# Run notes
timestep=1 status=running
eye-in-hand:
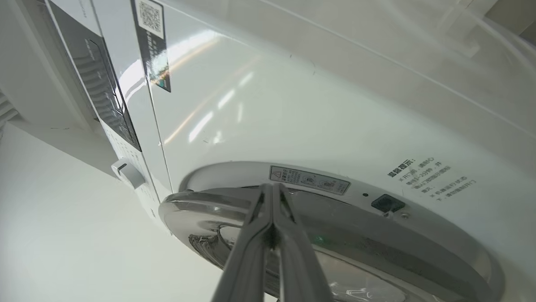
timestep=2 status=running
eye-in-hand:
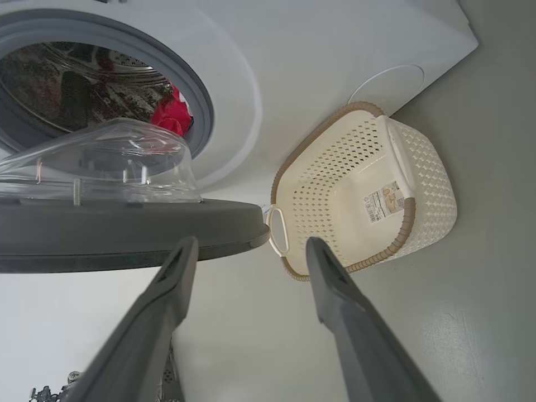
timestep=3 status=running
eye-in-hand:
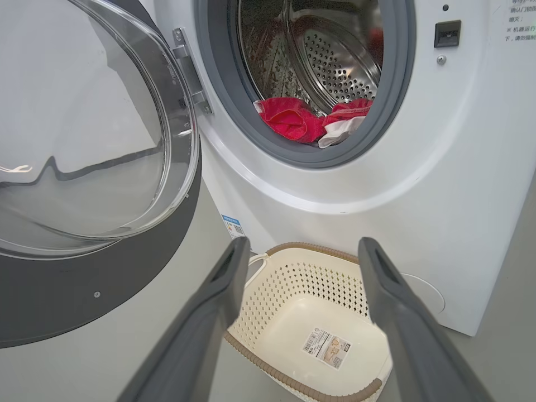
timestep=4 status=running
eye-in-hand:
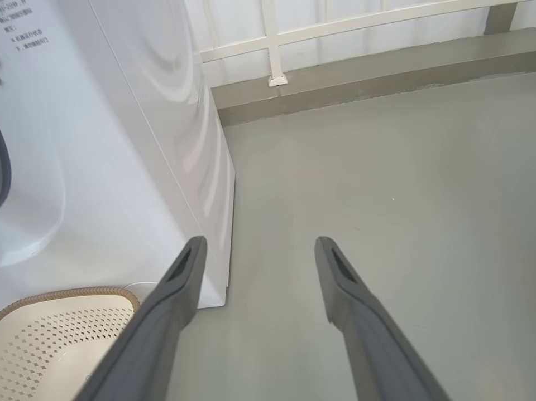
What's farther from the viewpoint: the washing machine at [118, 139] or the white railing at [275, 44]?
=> the white railing
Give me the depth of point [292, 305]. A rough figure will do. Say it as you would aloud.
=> fifty-one centimetres
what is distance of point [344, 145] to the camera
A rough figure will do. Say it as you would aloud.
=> eighty-eight centimetres
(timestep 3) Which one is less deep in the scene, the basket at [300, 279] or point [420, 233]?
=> point [420, 233]
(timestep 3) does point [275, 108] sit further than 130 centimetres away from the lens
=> no
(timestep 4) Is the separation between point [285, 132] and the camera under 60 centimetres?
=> no
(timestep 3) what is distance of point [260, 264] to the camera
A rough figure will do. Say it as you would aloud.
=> fifty-six centimetres
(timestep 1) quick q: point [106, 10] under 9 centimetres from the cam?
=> no
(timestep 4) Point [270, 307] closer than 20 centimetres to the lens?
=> no
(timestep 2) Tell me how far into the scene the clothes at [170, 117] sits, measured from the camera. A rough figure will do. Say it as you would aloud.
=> fifty-four centimetres
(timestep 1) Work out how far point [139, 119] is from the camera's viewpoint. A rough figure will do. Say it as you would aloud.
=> twenty-two centimetres
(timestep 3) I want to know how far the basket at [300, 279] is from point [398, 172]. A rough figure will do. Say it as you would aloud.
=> thirty-four centimetres
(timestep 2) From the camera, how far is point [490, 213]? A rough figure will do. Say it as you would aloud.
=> thirty-nine centimetres
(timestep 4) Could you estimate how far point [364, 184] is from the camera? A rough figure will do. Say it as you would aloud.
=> seventy-two centimetres
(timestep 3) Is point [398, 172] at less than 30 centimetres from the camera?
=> no
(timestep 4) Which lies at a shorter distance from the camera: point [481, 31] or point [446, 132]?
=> point [446, 132]
